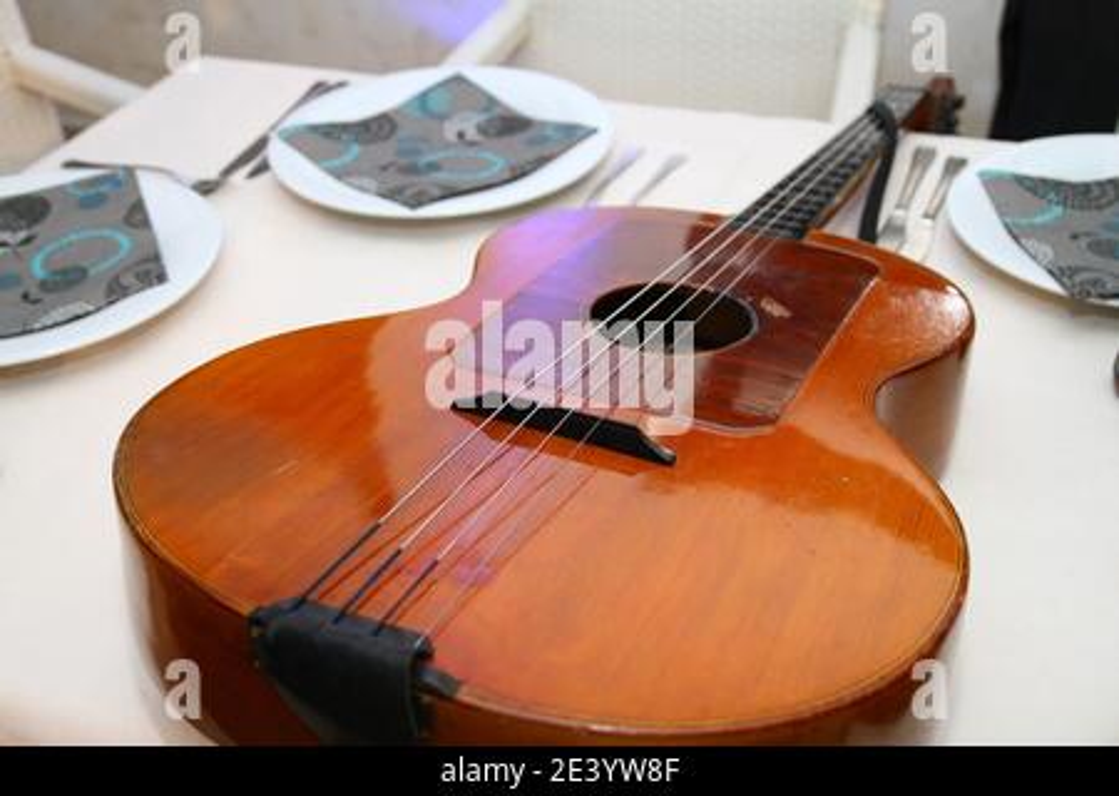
the white plate @ (411, 85) / the acoustic guitar @ (578, 496) distance:
24 inches
the fork @ (906, 200) / the napkin @ (436, 145) distance:
14 inches
the spot at (642, 618) / the spot at (21, 421) distance:
18 inches
the spot at (789, 319) / the spot at (625, 491) distance:
8 inches
the fork @ (906, 200) camera depth:
50 inches
farther from viewpoint the spot at (642, 618) vs the white plate @ (411, 85):
the white plate @ (411, 85)
